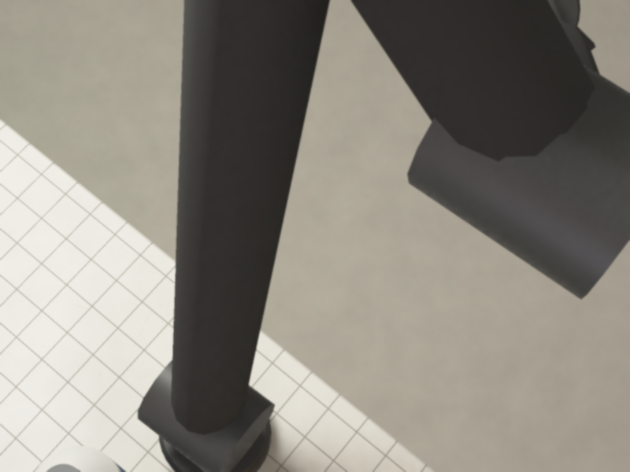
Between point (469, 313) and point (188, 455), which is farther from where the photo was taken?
point (469, 313)

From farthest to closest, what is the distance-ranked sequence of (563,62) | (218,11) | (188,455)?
(188,455)
(218,11)
(563,62)

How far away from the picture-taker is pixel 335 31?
69.81 inches

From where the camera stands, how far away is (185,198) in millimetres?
471

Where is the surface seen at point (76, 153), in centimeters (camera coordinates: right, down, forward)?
(-39.7, -13.7, 168.3)

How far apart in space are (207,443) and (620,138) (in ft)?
1.521

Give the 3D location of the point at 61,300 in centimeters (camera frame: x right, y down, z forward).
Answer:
(-22.5, 5.8, 89.7)

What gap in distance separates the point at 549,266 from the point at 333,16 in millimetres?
1490

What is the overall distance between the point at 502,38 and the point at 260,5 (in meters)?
0.084

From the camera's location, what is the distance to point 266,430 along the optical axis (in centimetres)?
82.4

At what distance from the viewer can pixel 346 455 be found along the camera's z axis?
852mm

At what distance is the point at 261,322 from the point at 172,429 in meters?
0.173

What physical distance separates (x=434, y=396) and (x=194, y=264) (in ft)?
3.565

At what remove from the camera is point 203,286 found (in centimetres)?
52.6

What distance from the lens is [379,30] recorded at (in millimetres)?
321

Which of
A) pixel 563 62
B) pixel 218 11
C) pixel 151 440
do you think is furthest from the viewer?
pixel 151 440

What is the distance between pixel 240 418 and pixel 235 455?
40mm

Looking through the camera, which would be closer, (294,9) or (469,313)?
(294,9)

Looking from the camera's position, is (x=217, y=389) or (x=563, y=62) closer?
(x=563, y=62)

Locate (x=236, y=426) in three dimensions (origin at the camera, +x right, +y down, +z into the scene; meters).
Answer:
(-0.056, 0.136, 0.719)

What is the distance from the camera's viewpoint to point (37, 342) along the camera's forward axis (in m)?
0.883

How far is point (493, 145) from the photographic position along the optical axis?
1.094 ft

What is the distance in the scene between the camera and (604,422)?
1536 mm
